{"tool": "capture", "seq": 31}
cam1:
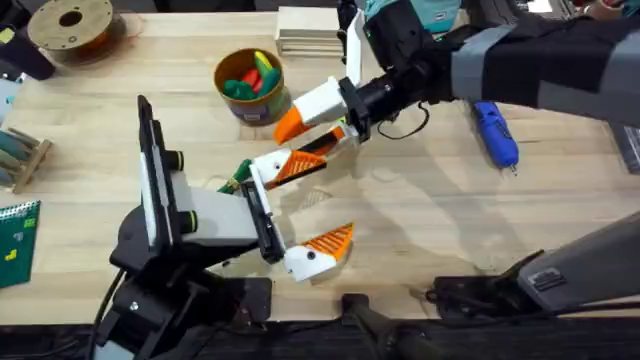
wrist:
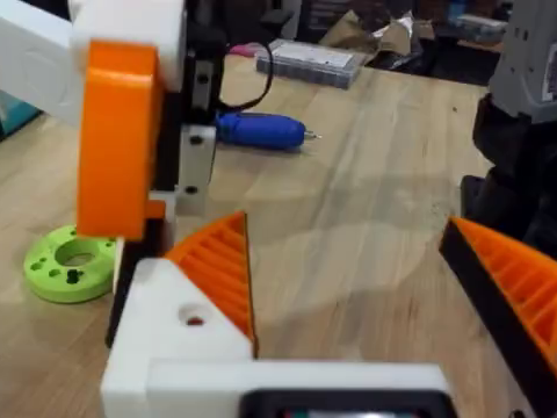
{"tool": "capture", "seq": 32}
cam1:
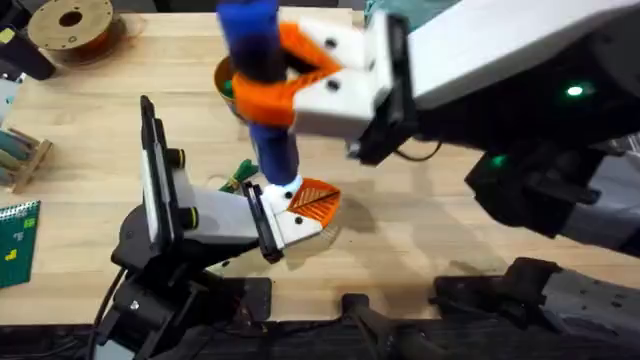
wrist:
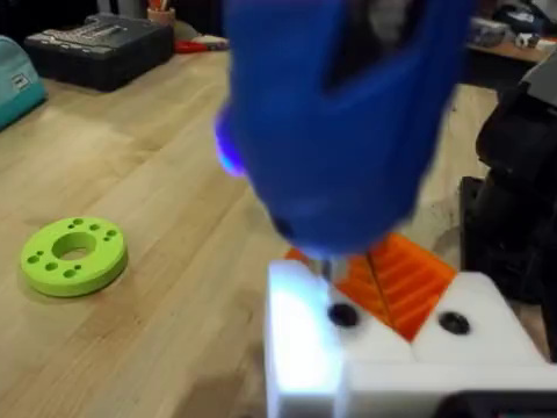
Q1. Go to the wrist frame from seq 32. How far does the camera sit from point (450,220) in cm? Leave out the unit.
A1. 51.2

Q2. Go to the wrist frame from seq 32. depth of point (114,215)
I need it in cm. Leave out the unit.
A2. 43.9

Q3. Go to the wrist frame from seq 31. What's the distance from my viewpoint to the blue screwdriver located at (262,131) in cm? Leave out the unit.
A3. 57.1

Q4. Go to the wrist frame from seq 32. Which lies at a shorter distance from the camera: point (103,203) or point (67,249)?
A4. point (67,249)

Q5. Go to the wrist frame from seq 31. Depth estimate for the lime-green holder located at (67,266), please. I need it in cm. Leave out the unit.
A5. 38.0

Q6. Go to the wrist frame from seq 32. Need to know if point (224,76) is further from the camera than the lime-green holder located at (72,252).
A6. yes

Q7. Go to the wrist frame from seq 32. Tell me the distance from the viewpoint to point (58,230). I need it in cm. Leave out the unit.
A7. 38.1

